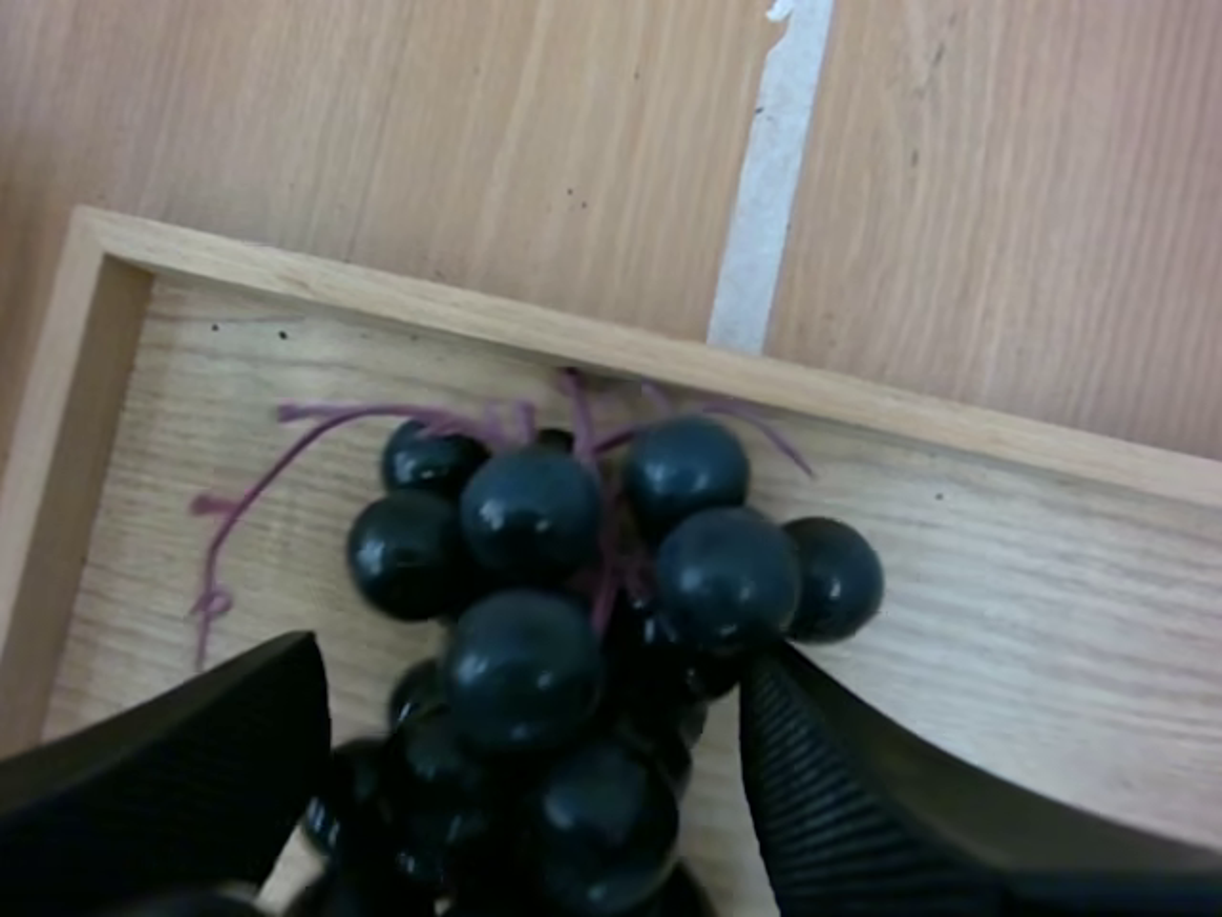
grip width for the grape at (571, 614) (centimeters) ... 1.9
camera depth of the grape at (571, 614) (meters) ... 0.094
